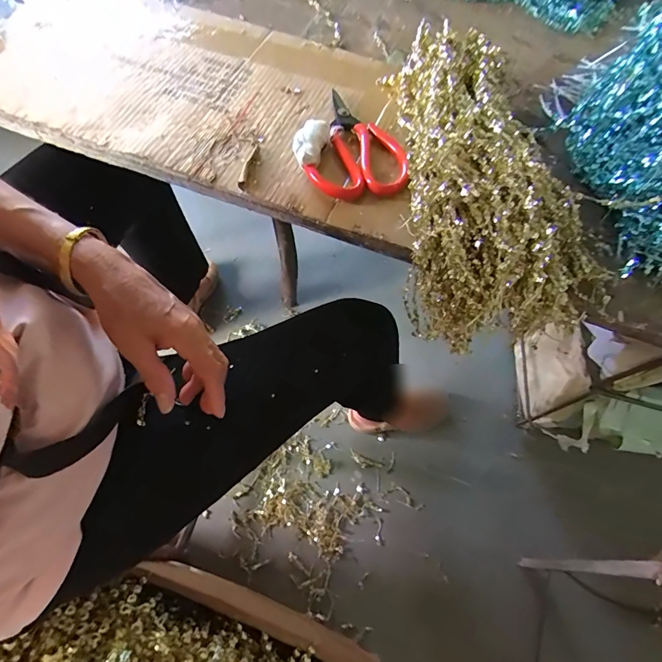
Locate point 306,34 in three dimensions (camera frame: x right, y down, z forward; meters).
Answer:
(-0.034, -0.410, 0.567)

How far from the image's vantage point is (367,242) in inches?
15.96

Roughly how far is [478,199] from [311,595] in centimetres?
73.9

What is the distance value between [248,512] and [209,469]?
49.9 cm

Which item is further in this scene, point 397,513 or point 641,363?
point 397,513

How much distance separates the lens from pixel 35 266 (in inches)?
12.63

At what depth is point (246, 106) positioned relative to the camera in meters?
0.482

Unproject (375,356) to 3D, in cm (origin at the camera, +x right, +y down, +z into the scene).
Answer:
(5.4, 3.2, 48.9)

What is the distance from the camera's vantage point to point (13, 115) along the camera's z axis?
1.466 ft

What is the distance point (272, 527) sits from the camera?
78.4 centimetres

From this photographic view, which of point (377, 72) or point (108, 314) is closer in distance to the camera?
point (108, 314)

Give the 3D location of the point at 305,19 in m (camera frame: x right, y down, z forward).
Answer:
(-0.037, -0.442, 0.580)

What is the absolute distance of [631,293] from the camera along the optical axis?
393mm

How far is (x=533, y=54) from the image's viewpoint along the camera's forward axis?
0.558 m

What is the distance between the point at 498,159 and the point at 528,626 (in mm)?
903

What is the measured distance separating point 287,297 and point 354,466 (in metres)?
0.419

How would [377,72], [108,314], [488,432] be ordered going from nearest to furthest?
[108,314] < [377,72] < [488,432]

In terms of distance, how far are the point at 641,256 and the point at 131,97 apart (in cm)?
58.8

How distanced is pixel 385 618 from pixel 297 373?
69.9cm

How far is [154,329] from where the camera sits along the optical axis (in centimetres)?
30.9

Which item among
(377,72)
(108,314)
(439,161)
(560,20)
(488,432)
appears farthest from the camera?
(488,432)

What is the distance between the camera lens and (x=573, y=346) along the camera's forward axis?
2.584ft
